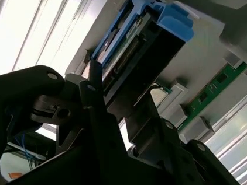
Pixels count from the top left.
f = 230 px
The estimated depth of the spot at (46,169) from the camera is 2.7 in.
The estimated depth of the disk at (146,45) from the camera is 4.8 in.
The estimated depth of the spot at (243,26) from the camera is 5.0 in.
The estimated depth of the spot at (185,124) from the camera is 11.4 in.
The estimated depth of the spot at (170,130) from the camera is 4.7 in.
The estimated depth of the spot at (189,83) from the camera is 11.5 in.
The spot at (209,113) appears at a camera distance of 12.4 in.
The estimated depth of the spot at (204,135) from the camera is 12.0 in.
